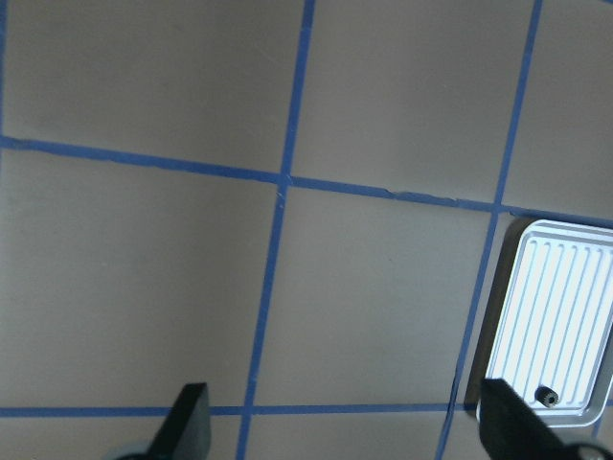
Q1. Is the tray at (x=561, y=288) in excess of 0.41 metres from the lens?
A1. yes

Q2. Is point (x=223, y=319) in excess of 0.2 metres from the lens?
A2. yes

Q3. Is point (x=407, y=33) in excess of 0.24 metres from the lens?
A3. yes

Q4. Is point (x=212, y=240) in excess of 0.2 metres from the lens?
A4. yes

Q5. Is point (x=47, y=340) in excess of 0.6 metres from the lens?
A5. no

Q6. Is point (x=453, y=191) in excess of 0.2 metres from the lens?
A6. yes

